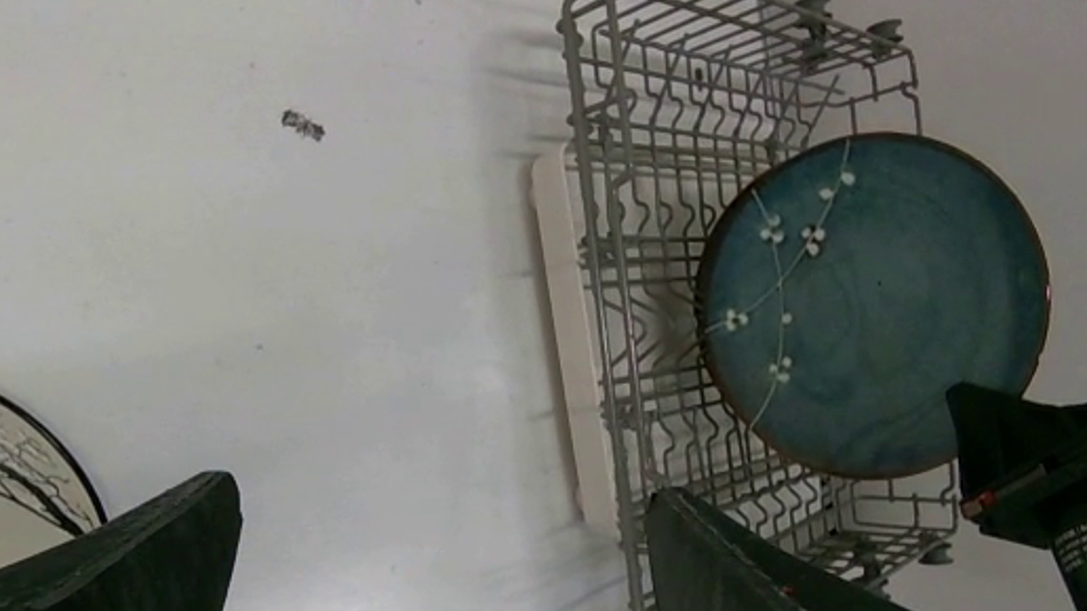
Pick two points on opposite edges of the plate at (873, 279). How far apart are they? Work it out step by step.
Physical span ≈ 21.4 cm
Edge pixels: (746, 419), (999, 181)
Span in the image = √((999 − 746)² + (419 − 181)²) = 347 px
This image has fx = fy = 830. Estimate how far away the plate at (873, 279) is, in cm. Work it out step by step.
Distance = focal length × physical span ÷ span in the image = 830 × 21.4 ÷ 347 = 51.2 cm
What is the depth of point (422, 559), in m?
0.534
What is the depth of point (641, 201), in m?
0.620
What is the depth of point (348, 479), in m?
0.501
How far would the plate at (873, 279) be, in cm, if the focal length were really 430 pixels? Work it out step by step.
Distance = focal length × physical span ÷ span in the image = 430 × 21.4 ÷ 347 = 26.5 cm
